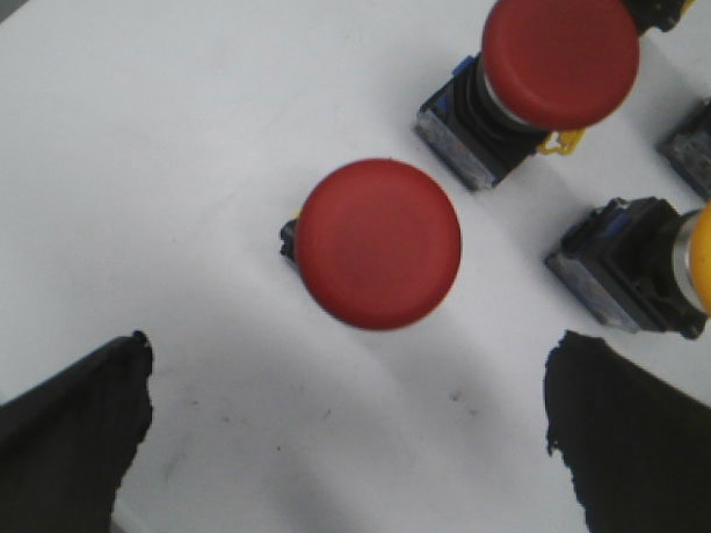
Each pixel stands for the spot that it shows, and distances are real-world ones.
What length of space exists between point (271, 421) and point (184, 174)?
8.9cm

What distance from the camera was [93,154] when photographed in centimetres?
19.1

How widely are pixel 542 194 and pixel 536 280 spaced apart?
3.2 cm

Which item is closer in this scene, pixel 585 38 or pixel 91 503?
pixel 91 503

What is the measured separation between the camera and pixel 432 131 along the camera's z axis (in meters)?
0.19

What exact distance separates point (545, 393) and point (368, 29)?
0.15 meters

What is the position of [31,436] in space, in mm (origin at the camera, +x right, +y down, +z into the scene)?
(-39, 20, 70)

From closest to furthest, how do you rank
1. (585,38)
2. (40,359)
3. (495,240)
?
1. (585,38)
2. (40,359)
3. (495,240)

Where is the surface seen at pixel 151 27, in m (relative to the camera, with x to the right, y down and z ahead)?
(-0.070, -0.083, 0.195)

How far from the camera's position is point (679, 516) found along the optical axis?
7.1 centimetres

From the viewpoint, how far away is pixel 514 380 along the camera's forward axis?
0.21 meters

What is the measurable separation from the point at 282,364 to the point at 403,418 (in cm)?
4.6

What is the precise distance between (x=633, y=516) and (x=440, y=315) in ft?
0.41

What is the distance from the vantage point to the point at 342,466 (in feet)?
0.65

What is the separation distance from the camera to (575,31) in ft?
0.44

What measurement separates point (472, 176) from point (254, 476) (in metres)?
0.12

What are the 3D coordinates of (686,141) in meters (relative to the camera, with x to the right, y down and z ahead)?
(0.117, -0.044, 0.202)

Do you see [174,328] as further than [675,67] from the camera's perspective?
No

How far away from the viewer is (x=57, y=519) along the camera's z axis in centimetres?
7.5

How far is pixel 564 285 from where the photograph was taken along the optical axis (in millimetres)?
210

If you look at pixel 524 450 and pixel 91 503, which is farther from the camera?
pixel 524 450

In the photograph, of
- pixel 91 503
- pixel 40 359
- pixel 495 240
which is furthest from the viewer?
pixel 495 240

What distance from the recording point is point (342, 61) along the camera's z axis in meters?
0.20
